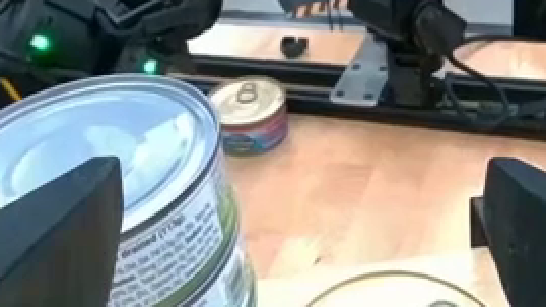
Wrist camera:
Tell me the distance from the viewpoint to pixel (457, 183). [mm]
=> ~608 mm
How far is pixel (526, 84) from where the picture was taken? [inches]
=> ~26.1 in
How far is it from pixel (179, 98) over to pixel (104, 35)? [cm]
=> ~28.6 cm
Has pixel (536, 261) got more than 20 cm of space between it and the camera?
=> nope
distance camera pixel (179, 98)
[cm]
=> ~19.5 cm
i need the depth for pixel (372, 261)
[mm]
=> ~559 mm
